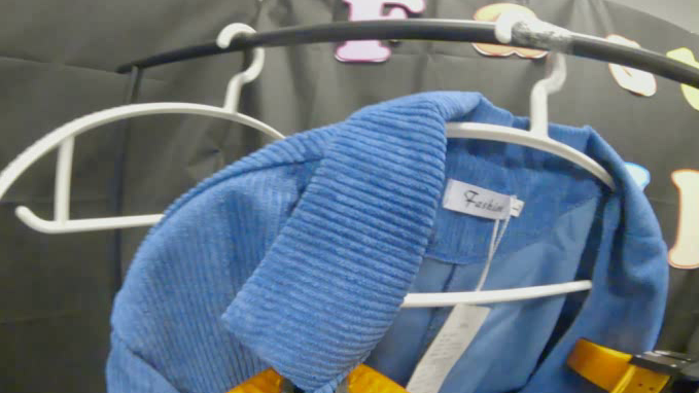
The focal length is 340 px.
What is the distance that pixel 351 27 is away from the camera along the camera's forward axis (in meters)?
0.22

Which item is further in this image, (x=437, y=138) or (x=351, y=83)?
(x=351, y=83)

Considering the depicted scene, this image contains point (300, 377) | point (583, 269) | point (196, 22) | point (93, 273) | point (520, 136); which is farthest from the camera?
point (196, 22)

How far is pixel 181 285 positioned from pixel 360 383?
82mm

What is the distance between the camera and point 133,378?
0.320ft

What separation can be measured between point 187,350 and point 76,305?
2.855 feet

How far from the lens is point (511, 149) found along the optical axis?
180 millimetres

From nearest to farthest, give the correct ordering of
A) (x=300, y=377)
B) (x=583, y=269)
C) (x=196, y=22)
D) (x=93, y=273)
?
(x=300, y=377), (x=583, y=269), (x=93, y=273), (x=196, y=22)

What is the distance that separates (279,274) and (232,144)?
0.98 meters

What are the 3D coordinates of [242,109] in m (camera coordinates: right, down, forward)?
(-0.360, -0.338, 1.039)

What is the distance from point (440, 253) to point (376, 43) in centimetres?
98.3

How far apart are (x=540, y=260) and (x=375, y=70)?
0.91m

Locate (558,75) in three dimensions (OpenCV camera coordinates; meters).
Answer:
(0.142, -0.088, 0.172)

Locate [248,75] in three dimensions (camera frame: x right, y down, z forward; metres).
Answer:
(-0.093, -0.130, 0.280)

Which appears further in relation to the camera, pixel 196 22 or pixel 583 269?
pixel 196 22

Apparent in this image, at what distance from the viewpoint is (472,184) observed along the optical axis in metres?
0.18

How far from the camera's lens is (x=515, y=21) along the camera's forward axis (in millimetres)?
168

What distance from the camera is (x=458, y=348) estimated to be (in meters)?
0.18

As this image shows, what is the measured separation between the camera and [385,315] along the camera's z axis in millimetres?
104

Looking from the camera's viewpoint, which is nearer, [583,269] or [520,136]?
[520,136]

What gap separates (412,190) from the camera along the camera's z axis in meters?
0.11

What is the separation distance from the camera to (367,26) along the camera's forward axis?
0.21m

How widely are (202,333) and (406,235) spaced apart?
94mm
